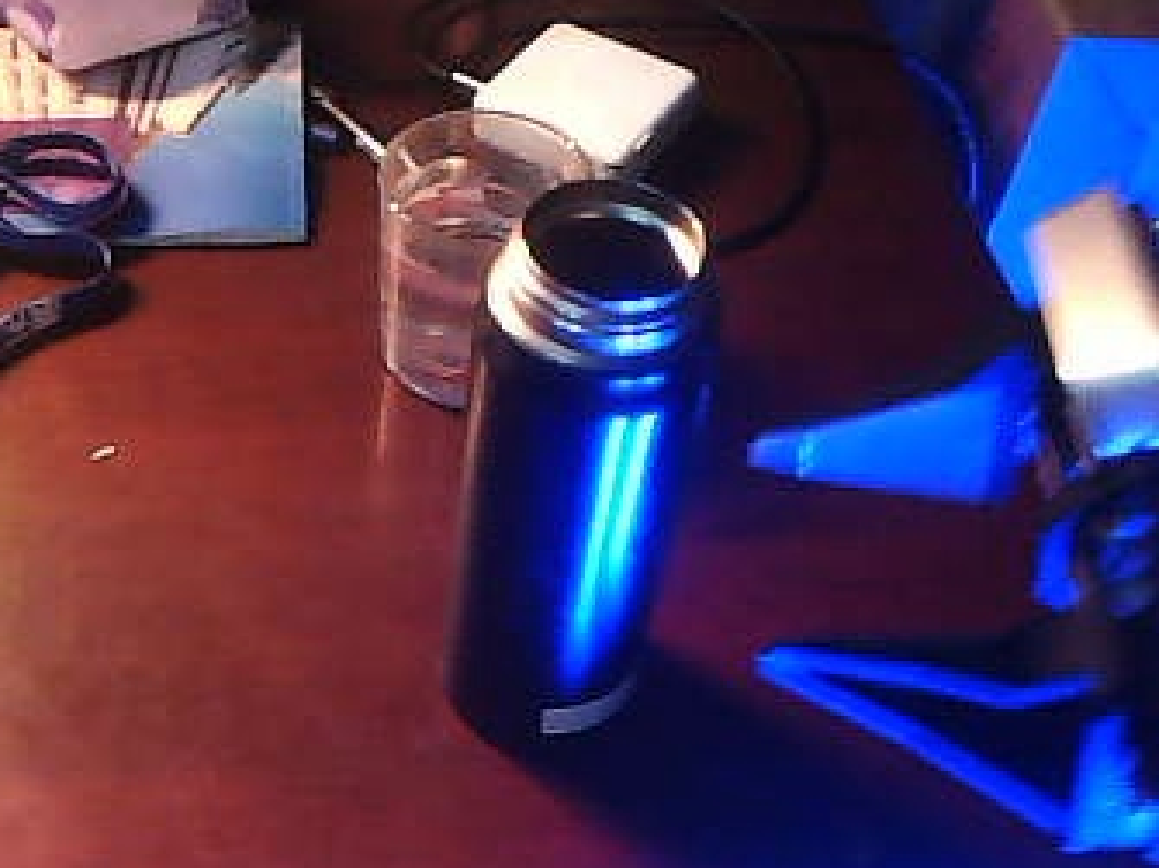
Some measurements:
- If the image is read out row by row starting from the top, is the cup reached after the thermos?
- No.
- If the picture were mirrored top-to-bottom, would the thermos then sit nearer the bottom edge than the cup?
- No.
